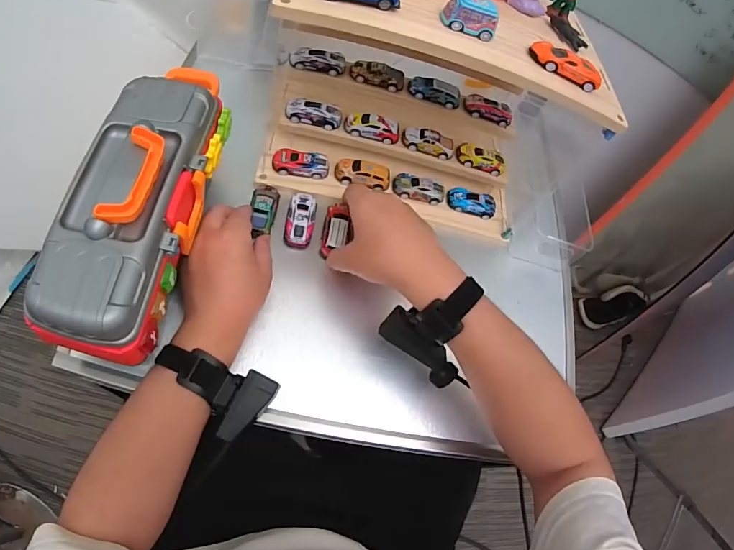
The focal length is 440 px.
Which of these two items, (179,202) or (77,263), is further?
(179,202)

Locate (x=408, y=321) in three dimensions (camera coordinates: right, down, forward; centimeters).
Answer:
(3.9, 4.3, 41.3)

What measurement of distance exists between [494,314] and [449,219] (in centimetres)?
19.1

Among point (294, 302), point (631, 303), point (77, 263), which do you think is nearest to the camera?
point (77, 263)

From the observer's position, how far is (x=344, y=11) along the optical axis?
0.968ft

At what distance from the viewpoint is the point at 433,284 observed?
1.233ft

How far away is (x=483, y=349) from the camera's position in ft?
1.210

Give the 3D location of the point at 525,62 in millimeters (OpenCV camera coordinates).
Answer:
(141, -177, 328)

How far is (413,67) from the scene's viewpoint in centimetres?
58.7

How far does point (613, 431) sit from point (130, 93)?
1657 millimetres

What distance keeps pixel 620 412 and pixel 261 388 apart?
4.951ft

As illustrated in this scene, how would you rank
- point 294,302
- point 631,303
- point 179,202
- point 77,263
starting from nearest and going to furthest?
point 77,263, point 179,202, point 294,302, point 631,303

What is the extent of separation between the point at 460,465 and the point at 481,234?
29.7 centimetres

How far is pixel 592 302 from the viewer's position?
1.477 meters

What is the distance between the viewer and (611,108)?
350mm

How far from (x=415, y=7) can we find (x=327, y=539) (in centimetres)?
50.5

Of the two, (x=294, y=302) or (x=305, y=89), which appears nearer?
(x=294, y=302)

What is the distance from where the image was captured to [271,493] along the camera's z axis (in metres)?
0.466

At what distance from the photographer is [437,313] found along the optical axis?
0.372 m

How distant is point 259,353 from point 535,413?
266 mm

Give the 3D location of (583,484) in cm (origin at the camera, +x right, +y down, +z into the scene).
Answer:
(18.8, 16.9, 30.8)

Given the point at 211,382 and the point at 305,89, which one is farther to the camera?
the point at 305,89

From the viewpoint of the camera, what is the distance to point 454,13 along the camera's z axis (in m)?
0.308
